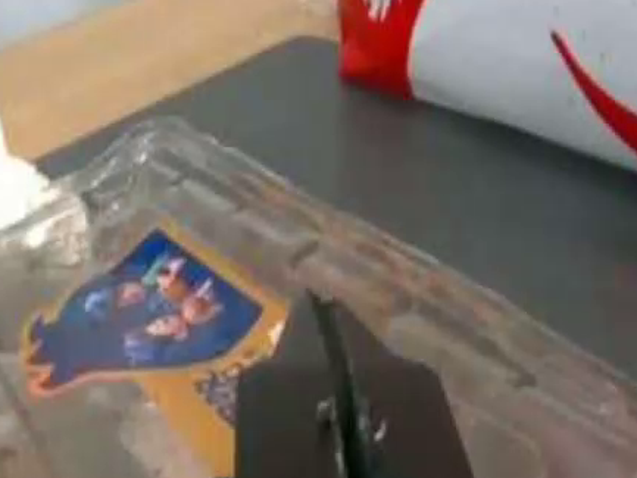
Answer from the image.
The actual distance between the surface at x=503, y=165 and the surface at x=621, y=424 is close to 0.12 meters.
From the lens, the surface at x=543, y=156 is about 0.29 meters away.
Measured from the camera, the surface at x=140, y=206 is 0.30 meters away.
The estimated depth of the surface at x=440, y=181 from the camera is 0.29 meters.
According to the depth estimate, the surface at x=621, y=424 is 0.19 meters from the camera.
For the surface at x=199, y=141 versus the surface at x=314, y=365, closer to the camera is the surface at x=314, y=365.
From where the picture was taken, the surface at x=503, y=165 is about 0.30 meters away.
